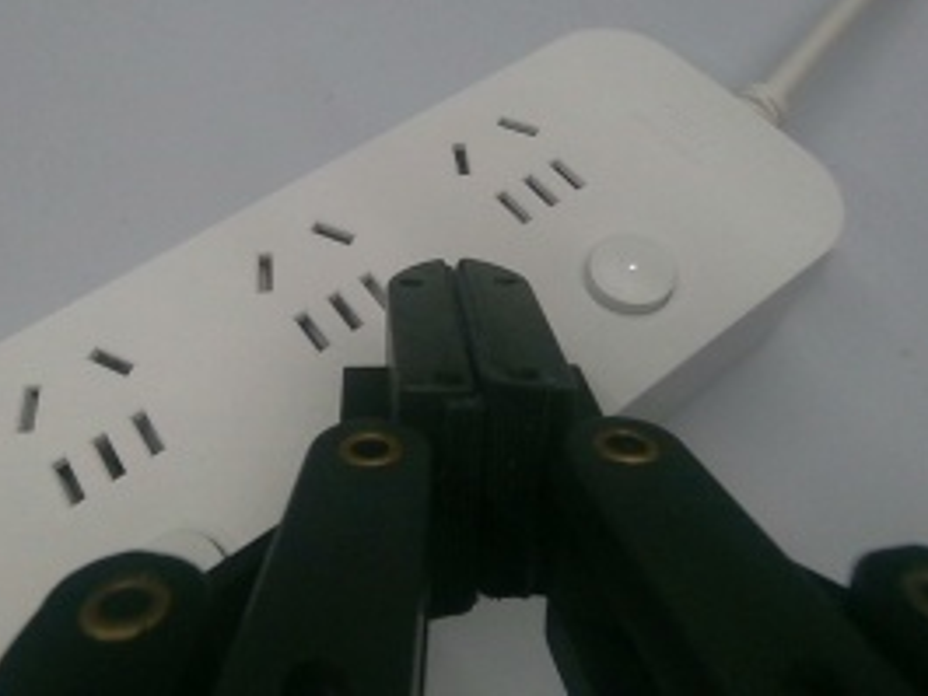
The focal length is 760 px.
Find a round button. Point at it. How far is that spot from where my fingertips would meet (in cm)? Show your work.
Where the fingertips would meet: at (430, 320), depth ≈ 11.2 cm
Round button: at (632, 274), depth ≈ 12.5 cm
Forward = object depth - fingertip depth = 12.5 - 11.2 = 1.3 cm
Right of the fingertips ≈ 3.4 cm
Down from the fingertips ≈ -0.7 cm
Straight-line distance = √(forward² + right² + down²) = √(1.3² + 3.4² + (-0.7)²) = 3.7 cm
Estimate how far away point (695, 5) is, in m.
0.211
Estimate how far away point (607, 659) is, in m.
0.064
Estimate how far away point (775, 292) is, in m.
0.125
